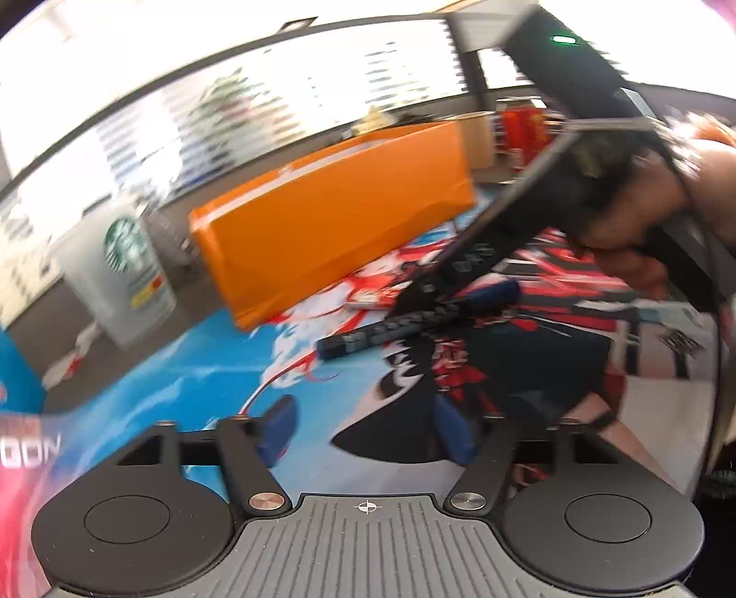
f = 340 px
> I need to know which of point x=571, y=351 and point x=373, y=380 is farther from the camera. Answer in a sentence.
Point x=373, y=380 is further.
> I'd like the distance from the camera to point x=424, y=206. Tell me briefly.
Looks like 33.0 centimetres.
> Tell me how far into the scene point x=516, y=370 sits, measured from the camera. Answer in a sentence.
That's 17.0 centimetres.
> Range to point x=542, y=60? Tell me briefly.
9.4 centimetres, roughly.
